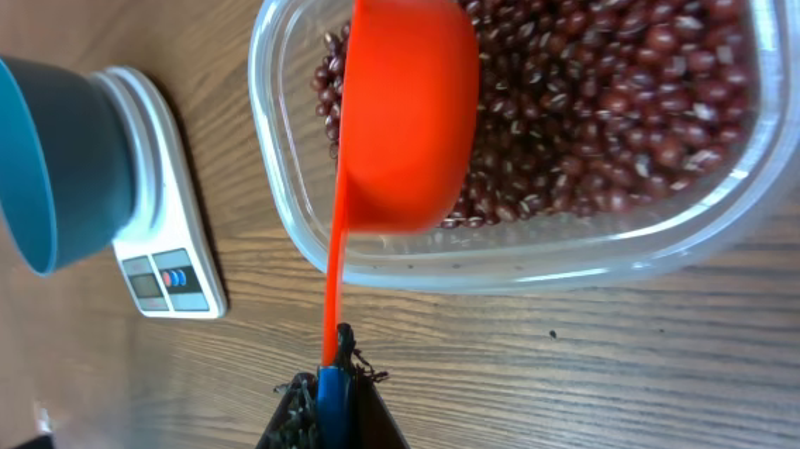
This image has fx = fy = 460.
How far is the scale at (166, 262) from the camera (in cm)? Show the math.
Real size ≈ 21.3 cm
Edges: (111, 67), (181, 316)
Size in pixels = √((181 - 111)² + (316 - 67)²) = 259 px
Depth = focal length · real size / size in pixels = 460 · 21.3 / 259 = 37.8 cm
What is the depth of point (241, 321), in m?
0.36
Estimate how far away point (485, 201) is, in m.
0.16
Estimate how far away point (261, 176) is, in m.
0.31
